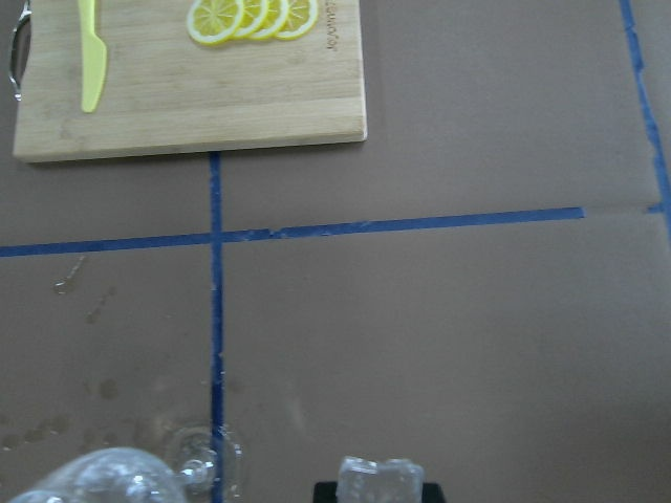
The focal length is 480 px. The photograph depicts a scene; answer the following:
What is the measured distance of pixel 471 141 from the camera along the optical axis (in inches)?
17.29

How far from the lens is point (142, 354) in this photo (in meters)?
0.419

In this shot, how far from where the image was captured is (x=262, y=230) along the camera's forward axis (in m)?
0.435

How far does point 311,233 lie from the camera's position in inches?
16.99

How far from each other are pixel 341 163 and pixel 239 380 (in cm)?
21.1

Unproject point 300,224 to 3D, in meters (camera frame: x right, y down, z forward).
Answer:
(-0.033, -0.023, 0.434)

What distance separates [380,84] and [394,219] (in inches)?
5.23

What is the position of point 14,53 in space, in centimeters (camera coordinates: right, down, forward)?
(-33.0, -20.1, 49.4)

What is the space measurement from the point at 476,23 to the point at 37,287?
1.568 ft

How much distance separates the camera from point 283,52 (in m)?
0.451

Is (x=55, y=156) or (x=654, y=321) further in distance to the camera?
(x=55, y=156)

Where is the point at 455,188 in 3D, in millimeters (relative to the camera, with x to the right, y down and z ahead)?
(106, -55, 431)

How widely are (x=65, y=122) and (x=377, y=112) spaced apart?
29.2cm

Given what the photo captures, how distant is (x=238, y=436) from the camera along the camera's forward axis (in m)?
0.399

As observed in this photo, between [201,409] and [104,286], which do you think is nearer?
[201,409]

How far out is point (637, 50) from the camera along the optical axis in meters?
0.447

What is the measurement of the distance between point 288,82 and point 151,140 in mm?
136

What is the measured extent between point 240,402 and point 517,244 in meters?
0.270

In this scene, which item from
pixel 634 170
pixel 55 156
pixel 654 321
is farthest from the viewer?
pixel 55 156

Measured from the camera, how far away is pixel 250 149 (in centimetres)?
45.3

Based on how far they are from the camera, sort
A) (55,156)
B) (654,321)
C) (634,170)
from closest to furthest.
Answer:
(654,321)
(634,170)
(55,156)

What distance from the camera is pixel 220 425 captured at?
0.402m

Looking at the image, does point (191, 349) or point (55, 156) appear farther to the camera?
point (55, 156)
